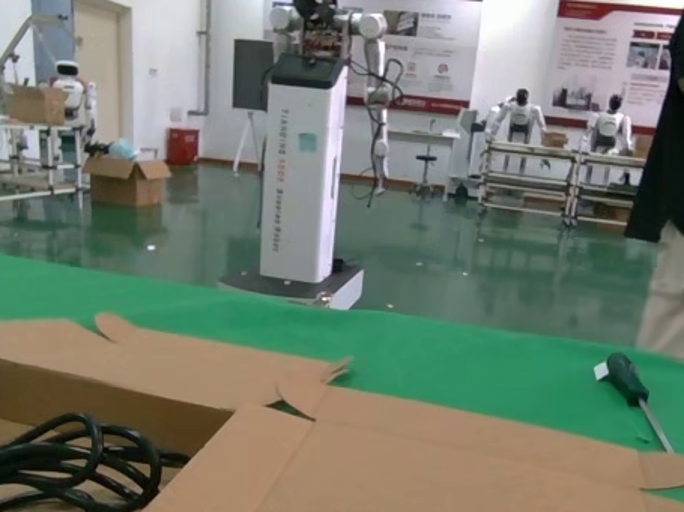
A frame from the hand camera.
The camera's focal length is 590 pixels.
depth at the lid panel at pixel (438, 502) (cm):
35.5
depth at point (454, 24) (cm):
611.4
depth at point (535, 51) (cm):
599.0
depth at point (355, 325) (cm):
77.1
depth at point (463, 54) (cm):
612.6
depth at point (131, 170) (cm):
516.1
